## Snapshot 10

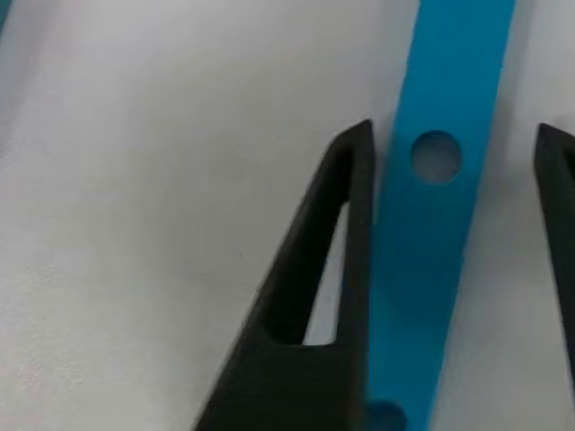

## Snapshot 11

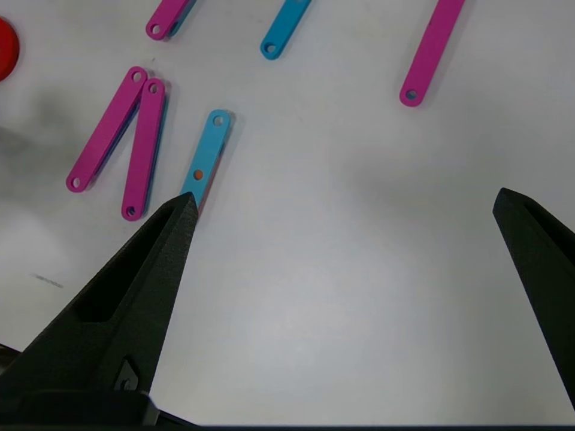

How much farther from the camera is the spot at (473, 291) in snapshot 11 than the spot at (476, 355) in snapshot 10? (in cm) 19.1 centimetres
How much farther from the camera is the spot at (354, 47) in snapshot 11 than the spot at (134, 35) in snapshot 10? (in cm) 21.7 centimetres
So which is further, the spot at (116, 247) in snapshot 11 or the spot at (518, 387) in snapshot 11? the spot at (116, 247) in snapshot 11
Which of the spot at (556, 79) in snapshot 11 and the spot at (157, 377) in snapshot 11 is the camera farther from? the spot at (157, 377) in snapshot 11
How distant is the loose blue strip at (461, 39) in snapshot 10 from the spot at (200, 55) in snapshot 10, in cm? 4.5 centimetres
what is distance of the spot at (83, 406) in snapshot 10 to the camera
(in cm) 11.9 centimetres
